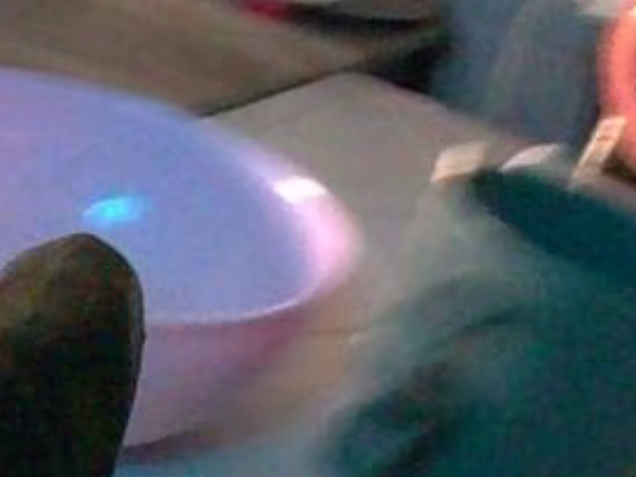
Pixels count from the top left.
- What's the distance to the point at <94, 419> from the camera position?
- 8.7 centimetres.
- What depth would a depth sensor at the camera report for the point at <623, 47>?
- 60.1 centimetres.
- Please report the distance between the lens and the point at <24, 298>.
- 8.2 centimetres.
